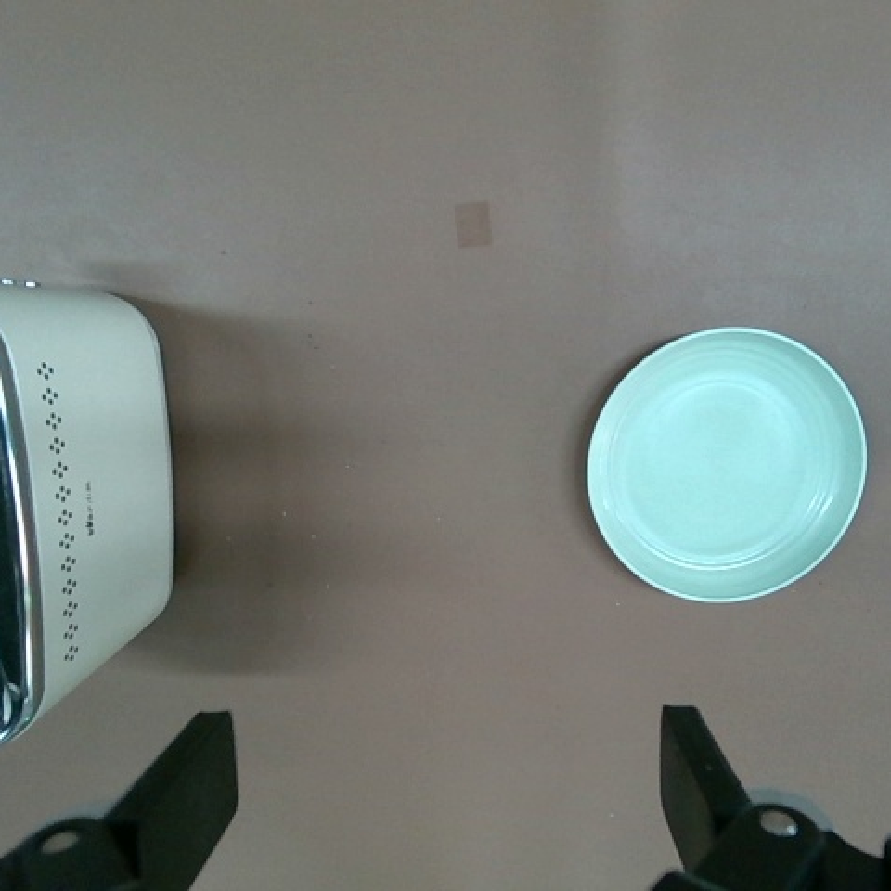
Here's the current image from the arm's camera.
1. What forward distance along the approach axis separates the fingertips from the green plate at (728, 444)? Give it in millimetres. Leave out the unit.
361
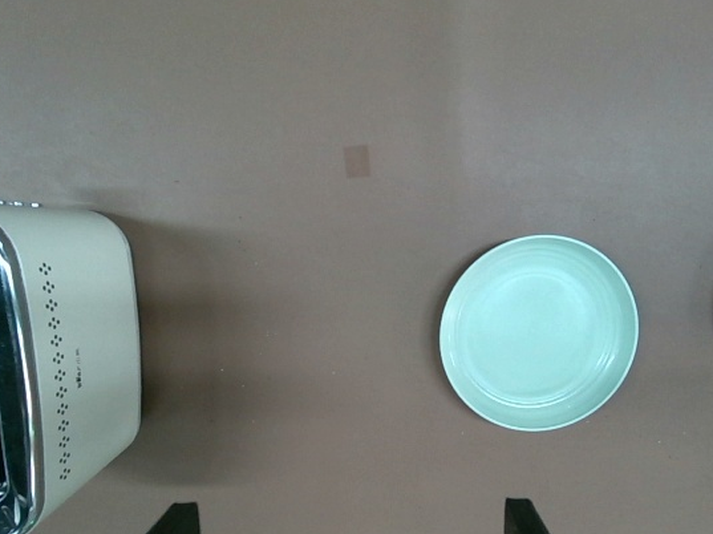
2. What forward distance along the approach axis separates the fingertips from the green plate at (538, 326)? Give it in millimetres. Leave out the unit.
362
